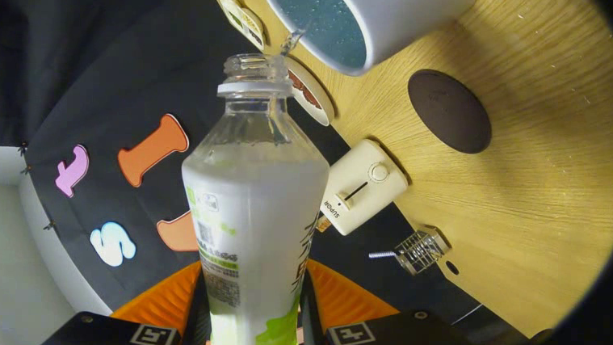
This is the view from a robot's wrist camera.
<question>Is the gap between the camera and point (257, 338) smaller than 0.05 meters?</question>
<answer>No.</answer>
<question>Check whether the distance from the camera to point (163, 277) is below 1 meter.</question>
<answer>Yes.</answer>
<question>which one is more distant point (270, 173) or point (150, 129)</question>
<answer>Point (150, 129).</answer>
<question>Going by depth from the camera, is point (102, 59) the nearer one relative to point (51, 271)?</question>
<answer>Yes.</answer>
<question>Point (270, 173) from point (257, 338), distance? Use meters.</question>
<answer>Roughly 0.103 meters.</answer>
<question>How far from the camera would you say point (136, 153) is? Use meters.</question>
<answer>Roughly 0.746 meters.</answer>
